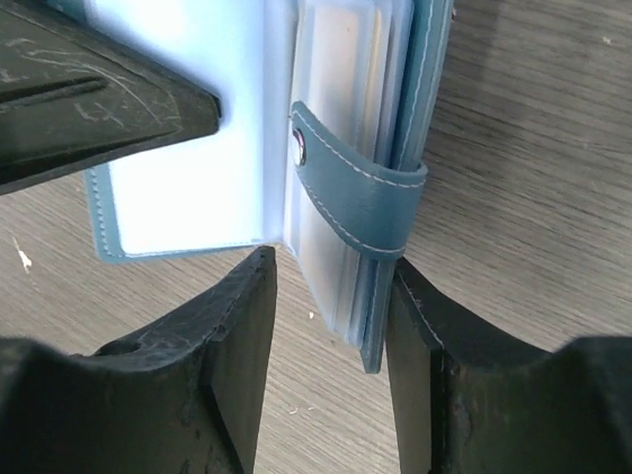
Input: Hey, if the robot just pushed the gripper straight forward, would it end up within 5 centimetres of the blue wallet near (x=303, y=180)?
A: No
B: Yes
Output: B
Input: So if the round metal snap near (x=296, y=131) were to go to where the blue wallet near (x=303, y=180) is, what's that move in the camera's left/right, up/down and forward/back? In centimetres, please.
Output: 0.2 centimetres right / 1.3 centimetres down / 0.2 centimetres forward
